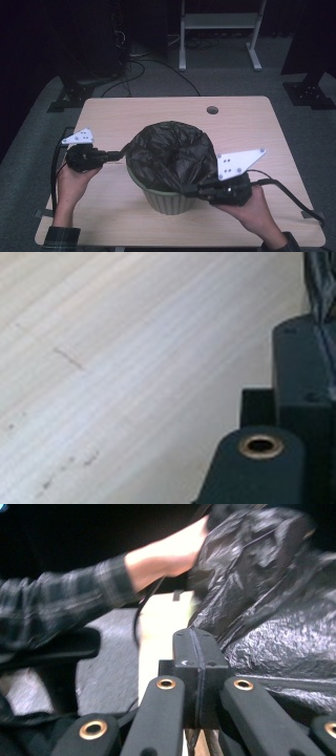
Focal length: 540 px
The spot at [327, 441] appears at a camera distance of 80 mm.
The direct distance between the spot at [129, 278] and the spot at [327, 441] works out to 243 mm.
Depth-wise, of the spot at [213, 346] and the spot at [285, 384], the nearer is the spot at [285, 384].
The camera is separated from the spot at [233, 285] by 306 mm.
